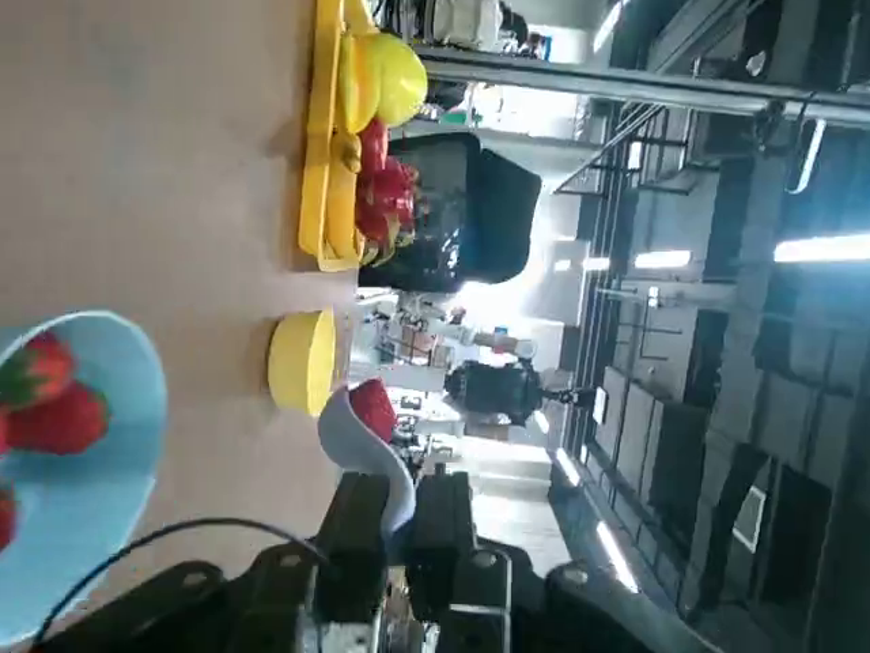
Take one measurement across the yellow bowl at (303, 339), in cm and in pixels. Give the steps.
Actual span ≈ 10.0 cm
Edges: (301, 313), (301, 410)
Apparent span = 410 − 313 = 97 px
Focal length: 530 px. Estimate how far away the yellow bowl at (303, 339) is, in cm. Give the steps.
Depth = focal length × actual span / apparent span = 530 × 10.0 / 97 = 54.6 cm
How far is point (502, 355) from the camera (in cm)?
269.7
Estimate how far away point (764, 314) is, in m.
3.934
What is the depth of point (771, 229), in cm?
403.0
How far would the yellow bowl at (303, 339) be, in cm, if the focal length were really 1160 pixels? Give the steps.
Depth = focal length × actual span / apparent span = 1160 × 10.0 / 97 = 119.6 cm
